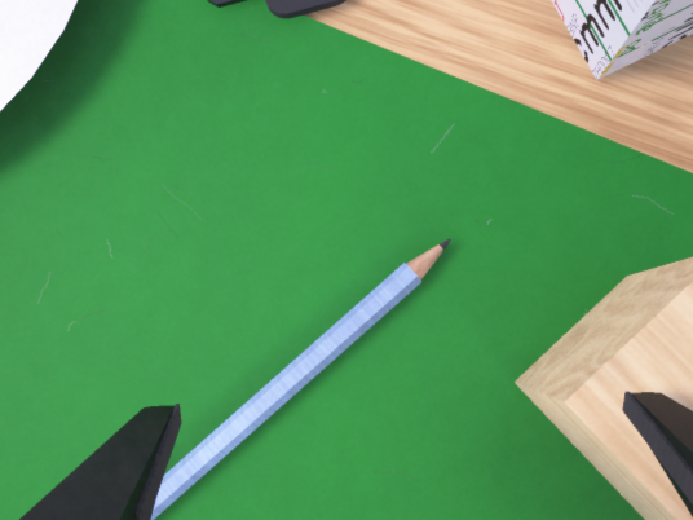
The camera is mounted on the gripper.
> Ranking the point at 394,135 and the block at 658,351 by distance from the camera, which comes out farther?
point at 394,135
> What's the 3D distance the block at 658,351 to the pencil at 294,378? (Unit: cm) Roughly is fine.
10
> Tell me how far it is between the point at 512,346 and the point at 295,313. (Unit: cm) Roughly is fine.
6
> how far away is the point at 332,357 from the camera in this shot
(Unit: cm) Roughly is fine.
19
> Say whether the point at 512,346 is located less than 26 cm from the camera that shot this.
yes
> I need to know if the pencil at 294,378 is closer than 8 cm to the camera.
no
